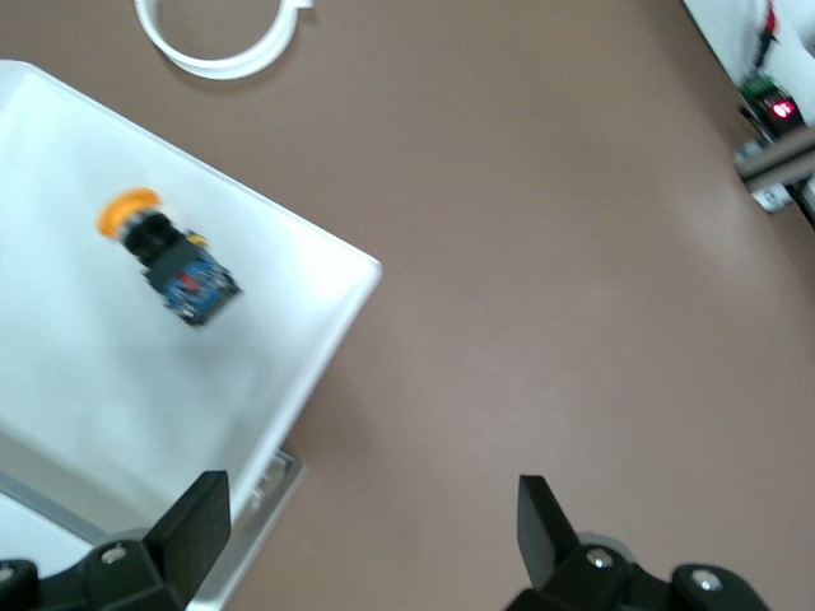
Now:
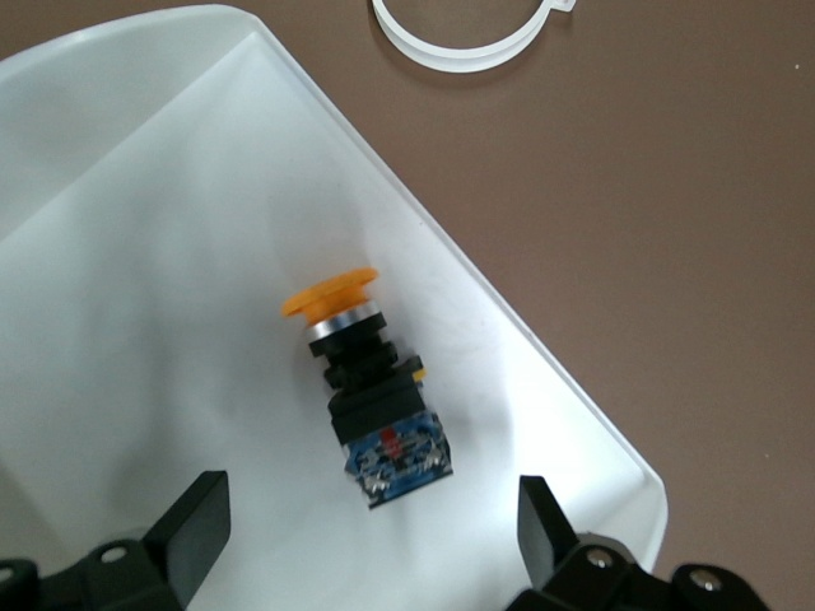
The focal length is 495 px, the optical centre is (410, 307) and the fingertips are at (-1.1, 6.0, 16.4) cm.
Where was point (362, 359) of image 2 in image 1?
[153, 239]
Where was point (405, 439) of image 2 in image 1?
[193, 276]
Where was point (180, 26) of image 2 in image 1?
out of view
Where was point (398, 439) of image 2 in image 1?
[189, 277]
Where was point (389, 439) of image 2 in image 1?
[183, 278]
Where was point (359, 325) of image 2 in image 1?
[145, 220]
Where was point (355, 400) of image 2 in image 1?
[156, 263]
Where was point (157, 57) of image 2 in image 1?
out of view
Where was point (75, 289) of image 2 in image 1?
out of view
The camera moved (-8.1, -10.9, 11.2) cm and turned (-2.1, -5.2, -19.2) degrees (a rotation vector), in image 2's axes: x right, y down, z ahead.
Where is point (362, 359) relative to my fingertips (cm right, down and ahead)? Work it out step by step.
In image 1: (153, 239)
Lens distortion: small
Corrected for the turn = (153, 239) rotated by (2.1, 5.2, 19.2) degrees = (243, 153)
Disparity in y = 153 - 359 = -206 px
Pixels from centre = 153 - 307 = -154 px
Depth = (focal length * move down - pixels from centre * move ahead) / disparity = (495 * (-10.9) - (-154) * 11.2) / (-206) = (-5395.5 - (-1724.8)) / (-206) = -3670.7 / (-206) = 17.8 cm
Right of the camera = (x - centre x) * depth / focal length = (362 - 410) * 17.8 / 495 = -1.7 cm
Down from the camera = (y - centre y) * depth / focal length = (359 - 307) * 17.8 / 495 = 1.9 cm
Offset = (right, down, depth) - fingertips = (-1.7, 1.9, 17.8) - (-1.1, 6.0, 16.4) = (-0.6, -4.1, 1.4) cm
Is that point where the fingertips would close? no
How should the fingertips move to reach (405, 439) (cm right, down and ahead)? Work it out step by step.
In image 1: (193, 276)
Lens distortion: small
Corrected for the turn = (193, 276) rotated by (2.1, 5.2, 19.2) degrees = (267, 199)
Disparity in y = 199 - 439 = -240 px
Pixels from centre = 199 - 307 = -108 px
Depth = (focal length * move down - pixels from centre * move ahead) / disparity = (495 * (-10.9) - (-108) * 11.2) / (-240) = (-5395.5 - (-1209.6)) / (-240) = -4185.9 / (-240) = 17.4 cm
Right of the camera = (x - centre x) * depth / focal length = (405 - 410) * 17.4 / 495 = -0.2 cm
Down from the camera = (y - centre y) * depth / focal length = (439 - 307) * 17.4 / 495 = 4.6 cm
Offset = (right, down, depth) - fingertips = (-0.2, 4.6, 17.4) - (-1.1, 6.0, 16.4) = (0.9, -1.4, 1.0) cm
Is that point where the fingertips would close? maybe
